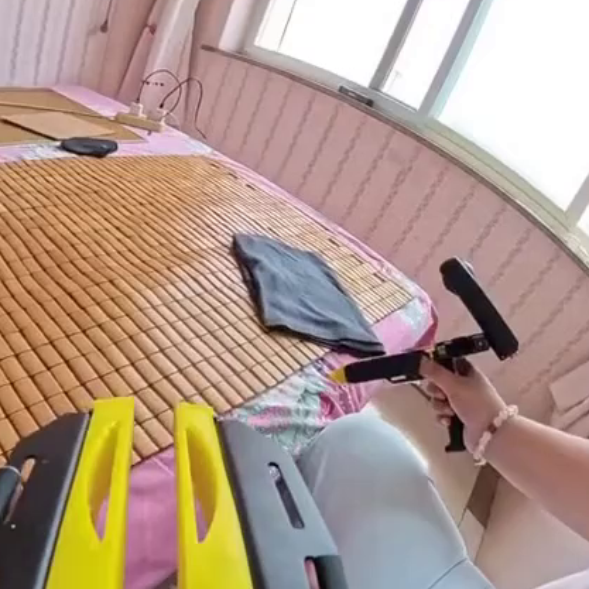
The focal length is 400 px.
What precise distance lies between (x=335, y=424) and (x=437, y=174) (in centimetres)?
167.0

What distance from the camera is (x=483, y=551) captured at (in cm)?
149.1

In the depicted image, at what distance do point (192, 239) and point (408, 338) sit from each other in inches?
24.77

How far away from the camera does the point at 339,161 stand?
2.147 m

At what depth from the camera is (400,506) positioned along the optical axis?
454 mm

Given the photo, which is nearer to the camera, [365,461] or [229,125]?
[365,461]

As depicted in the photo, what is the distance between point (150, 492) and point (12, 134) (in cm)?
134.7

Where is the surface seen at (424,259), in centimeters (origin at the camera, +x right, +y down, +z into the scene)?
(66.0, -19.4, 206.0)

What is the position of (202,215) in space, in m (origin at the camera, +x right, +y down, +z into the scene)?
(-0.238, -0.220, 1.080)

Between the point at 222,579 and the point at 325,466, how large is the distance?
509 mm

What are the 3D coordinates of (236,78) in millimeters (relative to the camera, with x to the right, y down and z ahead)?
(-256, -1311, 2291)

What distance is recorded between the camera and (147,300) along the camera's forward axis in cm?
66.3

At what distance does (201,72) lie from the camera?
2.368m

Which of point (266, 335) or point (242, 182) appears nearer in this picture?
point (266, 335)

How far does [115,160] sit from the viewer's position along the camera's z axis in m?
1.197

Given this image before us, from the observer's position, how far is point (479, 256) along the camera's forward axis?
6.346 ft

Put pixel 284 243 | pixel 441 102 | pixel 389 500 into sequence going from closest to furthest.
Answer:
pixel 389 500
pixel 284 243
pixel 441 102

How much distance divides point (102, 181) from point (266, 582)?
1147mm

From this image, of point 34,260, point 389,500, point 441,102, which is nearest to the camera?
point 389,500

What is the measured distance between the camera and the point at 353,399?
0.762 meters

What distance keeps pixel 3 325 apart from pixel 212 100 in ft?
7.528

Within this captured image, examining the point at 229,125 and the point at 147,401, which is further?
the point at 229,125

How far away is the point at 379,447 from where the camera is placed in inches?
21.56
